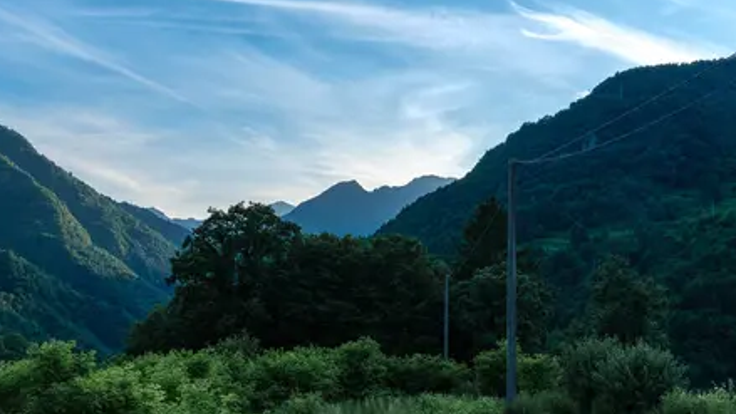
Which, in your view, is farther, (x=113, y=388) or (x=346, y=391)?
(x=346, y=391)

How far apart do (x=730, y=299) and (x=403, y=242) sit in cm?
5045

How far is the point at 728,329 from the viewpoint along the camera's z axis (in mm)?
74670

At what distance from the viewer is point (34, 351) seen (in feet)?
33.8

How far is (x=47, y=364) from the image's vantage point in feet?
33.2

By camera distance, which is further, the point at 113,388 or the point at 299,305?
the point at 299,305

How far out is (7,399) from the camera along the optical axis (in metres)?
10.2

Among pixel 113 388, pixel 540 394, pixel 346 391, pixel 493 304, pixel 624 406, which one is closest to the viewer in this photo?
pixel 113 388

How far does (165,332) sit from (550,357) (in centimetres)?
2336

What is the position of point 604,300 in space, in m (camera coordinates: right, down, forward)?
(12.91, 5.14, 42.96)

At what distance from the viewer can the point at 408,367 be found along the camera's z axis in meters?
24.3

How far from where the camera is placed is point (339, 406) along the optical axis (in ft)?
52.7

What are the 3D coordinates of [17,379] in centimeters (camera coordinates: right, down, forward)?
(-468, 231, 1011)

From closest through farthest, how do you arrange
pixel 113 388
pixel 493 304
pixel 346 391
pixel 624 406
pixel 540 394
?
1. pixel 113 388
2. pixel 624 406
3. pixel 540 394
4. pixel 346 391
5. pixel 493 304

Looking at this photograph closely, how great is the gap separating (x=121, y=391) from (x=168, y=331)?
30413 millimetres

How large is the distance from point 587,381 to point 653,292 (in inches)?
1223

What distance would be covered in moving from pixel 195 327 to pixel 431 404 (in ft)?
82.5

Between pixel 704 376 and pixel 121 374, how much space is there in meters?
66.6

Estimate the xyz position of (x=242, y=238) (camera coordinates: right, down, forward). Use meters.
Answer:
(-6.68, 1.70, 40.54)

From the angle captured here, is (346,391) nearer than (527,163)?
No

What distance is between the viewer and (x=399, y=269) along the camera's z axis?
40967 mm

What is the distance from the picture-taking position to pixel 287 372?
2041 centimetres

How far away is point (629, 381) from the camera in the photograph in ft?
47.5
